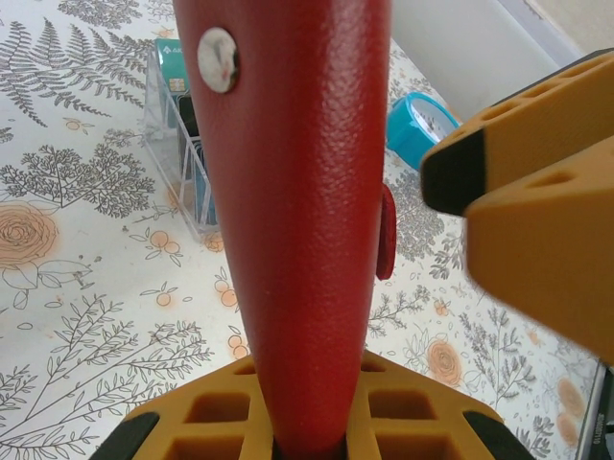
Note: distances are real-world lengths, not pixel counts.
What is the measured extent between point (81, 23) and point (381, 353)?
366mm

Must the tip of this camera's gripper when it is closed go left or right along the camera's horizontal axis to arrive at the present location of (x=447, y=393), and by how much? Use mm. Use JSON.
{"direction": "right", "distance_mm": 24}

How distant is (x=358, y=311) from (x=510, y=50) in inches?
28.31

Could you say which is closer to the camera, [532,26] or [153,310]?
[153,310]

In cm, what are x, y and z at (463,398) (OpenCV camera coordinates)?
(2.8, 3.0, 6.6)

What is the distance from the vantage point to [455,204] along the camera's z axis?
0.109m

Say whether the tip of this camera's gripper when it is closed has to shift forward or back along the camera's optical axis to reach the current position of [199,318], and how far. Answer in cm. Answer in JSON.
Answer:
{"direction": "forward", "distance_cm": 14.5}

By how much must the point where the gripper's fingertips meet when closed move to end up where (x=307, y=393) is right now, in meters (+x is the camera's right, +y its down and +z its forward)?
(-0.001, -0.013, -0.043)

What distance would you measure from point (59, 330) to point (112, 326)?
2.5 centimetres

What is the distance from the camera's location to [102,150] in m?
0.263

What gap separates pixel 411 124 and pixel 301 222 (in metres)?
0.430

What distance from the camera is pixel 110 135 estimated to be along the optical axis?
27.3 cm

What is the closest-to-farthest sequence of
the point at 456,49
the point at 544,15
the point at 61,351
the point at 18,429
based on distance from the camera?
the point at 18,429 → the point at 61,351 → the point at 544,15 → the point at 456,49

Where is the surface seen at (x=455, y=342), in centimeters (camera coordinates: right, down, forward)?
(14.0, 10.3, 34.5)

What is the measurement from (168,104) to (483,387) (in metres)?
0.344

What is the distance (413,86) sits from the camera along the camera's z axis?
1.953 feet

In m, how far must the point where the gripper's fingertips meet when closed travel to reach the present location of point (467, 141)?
0.074

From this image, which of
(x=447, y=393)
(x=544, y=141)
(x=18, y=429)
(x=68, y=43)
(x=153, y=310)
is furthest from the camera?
(x=68, y=43)

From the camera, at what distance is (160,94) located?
248mm

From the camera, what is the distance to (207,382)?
0.241 ft

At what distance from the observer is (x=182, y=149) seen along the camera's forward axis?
0.811 ft

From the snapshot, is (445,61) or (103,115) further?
(445,61)

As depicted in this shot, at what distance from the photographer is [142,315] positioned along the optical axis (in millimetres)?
222

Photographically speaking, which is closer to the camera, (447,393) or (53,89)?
(447,393)

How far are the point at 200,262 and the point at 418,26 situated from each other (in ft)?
2.146

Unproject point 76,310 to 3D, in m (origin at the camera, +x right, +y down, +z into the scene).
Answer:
(-0.125, 0.044, 0.206)

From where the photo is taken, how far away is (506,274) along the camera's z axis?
0.201 feet
